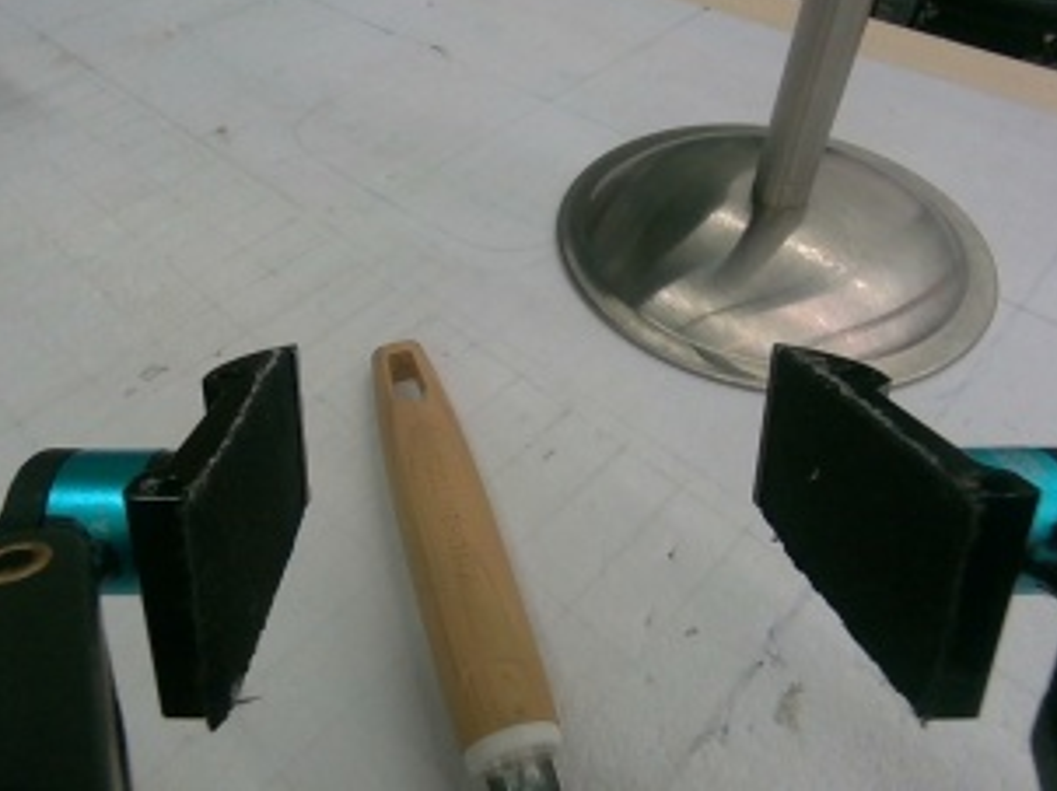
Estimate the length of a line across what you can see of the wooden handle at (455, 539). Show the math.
Real size: about 2.1 cm
Endpoints: (409, 553), (496, 527)
Size in pixels = sqrt((496 - 409)^2 + (553 - 527)^2) = 91 px
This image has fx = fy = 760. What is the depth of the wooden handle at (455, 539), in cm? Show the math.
Depth = focal length * real size / size in pixels = 760 * 2.1 / 91 = 17.5 cm
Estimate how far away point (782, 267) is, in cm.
24.9
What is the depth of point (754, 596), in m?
0.18
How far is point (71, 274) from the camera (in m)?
0.28
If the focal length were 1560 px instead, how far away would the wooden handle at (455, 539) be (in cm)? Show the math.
Depth = focal length * real size / size in pixels = 1560 * 2.1 / 91 = 36.0 cm
